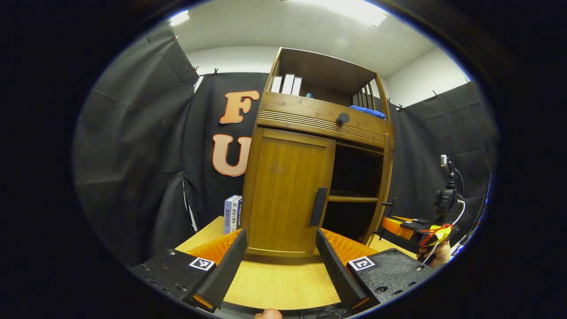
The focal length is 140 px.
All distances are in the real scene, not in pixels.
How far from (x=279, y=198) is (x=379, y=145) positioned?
443mm

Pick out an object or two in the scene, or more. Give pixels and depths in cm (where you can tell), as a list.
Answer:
- drawer knob (342, 118): 42.6 cm
- dark vertical handle (319, 206): 41.8 cm
- wooden shoe cabinet (310, 115): 45.9 cm
- blue cloth (367, 110): 50.8 cm
- light wooden table (279, 283)

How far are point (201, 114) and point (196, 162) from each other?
412mm

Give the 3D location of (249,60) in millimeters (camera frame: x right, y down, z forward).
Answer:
(-331, -1142, 1045)

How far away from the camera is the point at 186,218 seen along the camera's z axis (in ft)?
2.653

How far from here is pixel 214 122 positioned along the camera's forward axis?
924mm

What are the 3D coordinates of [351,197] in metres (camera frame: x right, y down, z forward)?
(0.280, 0.168, 0.513)

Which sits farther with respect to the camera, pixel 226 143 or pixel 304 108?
pixel 226 143

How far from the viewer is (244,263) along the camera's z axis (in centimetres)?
44.6

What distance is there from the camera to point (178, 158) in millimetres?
784

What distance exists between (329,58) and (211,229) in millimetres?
1304

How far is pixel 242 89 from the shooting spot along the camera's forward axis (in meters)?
0.948

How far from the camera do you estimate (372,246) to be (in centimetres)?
53.7

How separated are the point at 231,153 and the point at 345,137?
0.743 metres

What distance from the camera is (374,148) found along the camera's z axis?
0.477 m

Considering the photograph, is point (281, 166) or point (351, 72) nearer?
point (281, 166)

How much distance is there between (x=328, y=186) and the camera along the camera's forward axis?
45.6cm

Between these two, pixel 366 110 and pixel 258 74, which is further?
pixel 258 74
